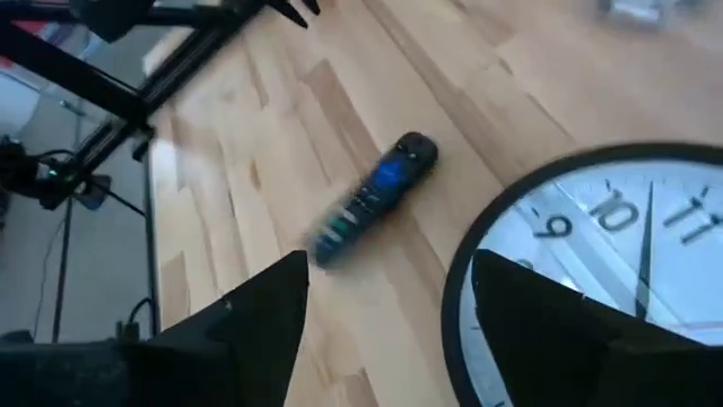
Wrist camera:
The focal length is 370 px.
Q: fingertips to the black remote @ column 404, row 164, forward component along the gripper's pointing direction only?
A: 195 mm.
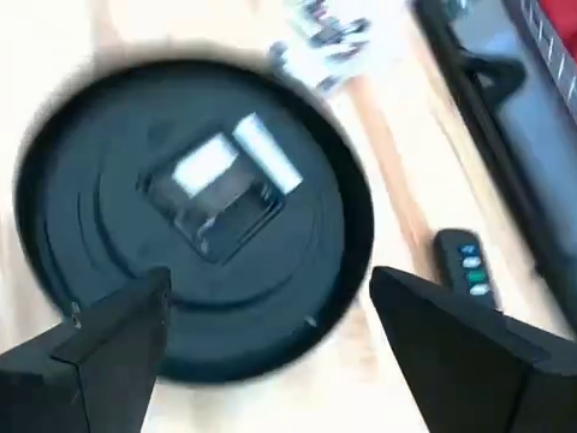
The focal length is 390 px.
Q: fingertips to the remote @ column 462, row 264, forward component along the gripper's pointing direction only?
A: 167 mm.
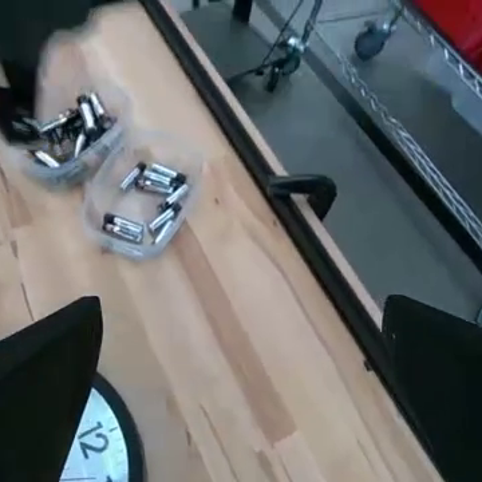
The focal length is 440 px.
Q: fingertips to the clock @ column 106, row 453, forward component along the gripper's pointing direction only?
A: 151 mm.
